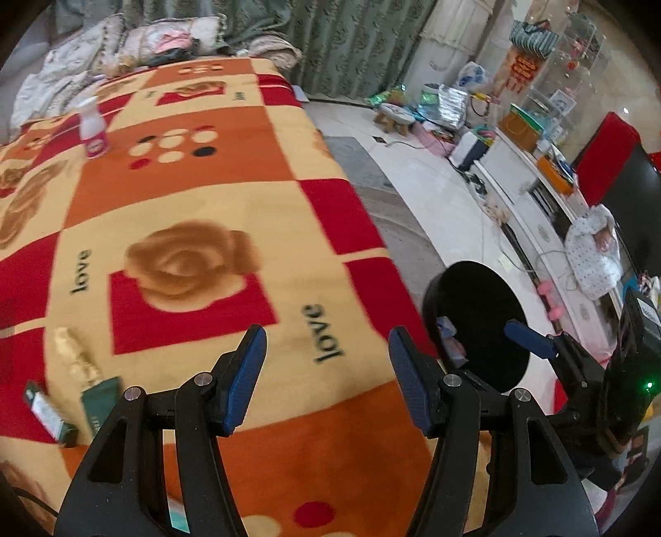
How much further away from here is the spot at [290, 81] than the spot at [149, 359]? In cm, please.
140.1 cm
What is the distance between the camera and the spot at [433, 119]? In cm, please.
158.2 cm
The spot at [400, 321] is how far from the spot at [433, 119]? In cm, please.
194.8 cm
